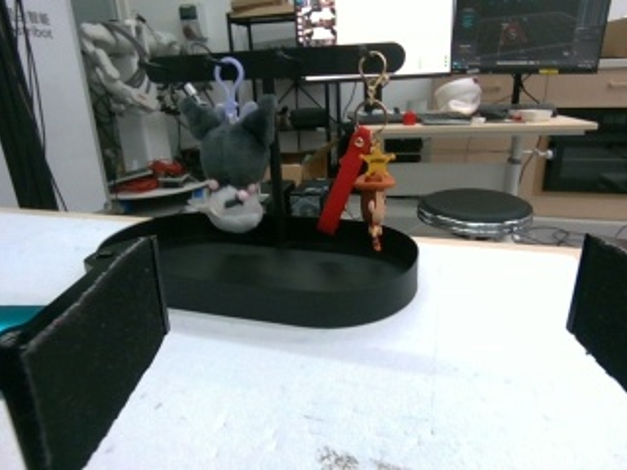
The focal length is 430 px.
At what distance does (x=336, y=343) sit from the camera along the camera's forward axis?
29.0 centimetres

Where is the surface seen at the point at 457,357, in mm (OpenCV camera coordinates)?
(92, 78, 271)

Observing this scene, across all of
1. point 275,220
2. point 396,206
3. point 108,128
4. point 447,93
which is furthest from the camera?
point 108,128

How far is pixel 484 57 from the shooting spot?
5.579 feet

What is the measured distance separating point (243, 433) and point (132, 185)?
291.5cm

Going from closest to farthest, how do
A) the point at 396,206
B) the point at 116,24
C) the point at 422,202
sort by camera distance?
the point at 422,202 → the point at 396,206 → the point at 116,24

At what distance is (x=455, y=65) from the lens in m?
1.742

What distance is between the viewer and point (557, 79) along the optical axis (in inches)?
87.56

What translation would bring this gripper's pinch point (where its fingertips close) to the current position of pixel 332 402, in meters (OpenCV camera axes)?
(-0.001, 0.087, 0.125)

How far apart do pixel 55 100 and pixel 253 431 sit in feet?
7.933

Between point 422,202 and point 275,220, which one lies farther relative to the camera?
point 422,202

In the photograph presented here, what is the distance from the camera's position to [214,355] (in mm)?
283

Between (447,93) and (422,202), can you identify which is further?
(447,93)

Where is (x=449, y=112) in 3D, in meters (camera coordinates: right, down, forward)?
(0.520, -0.467, 1.611)

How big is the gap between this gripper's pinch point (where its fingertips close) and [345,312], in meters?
0.199

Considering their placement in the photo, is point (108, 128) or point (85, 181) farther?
point (108, 128)

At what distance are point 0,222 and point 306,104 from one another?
2.986 metres

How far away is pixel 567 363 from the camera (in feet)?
0.849

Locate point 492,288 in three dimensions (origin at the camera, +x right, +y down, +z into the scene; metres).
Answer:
(0.150, 0.045, 0.354)

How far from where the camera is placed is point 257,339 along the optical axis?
0.299 m

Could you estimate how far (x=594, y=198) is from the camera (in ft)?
7.746

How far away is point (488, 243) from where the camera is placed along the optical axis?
0.447 meters

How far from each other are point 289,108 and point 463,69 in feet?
6.224

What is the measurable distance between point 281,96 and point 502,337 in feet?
10.888

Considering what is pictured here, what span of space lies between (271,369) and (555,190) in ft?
8.607

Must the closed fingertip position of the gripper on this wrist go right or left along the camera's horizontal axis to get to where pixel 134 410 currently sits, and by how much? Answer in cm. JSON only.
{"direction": "left", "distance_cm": 11.1}

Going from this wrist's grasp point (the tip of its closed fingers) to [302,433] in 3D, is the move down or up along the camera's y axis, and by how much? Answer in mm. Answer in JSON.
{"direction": "down", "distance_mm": 96}
